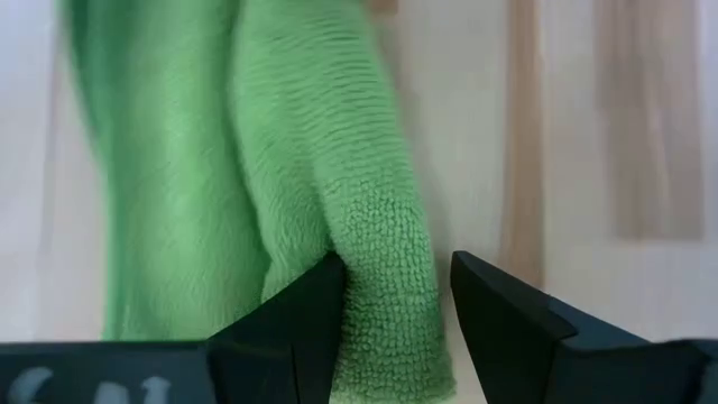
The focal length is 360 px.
Measure the straight-line distance from the surface at <377, 25> to the surface at <94, 193>.
12cm
What's the distance to the surface at <377, 25> from the camera position?
13cm
Determine the distance from the surface at <286, 350> to the surface at <666, 166>.
13cm
please estimate depth for the surface at <39, 287>
13cm
How far from the camera would you say the surface at <204, 315> is?
12cm
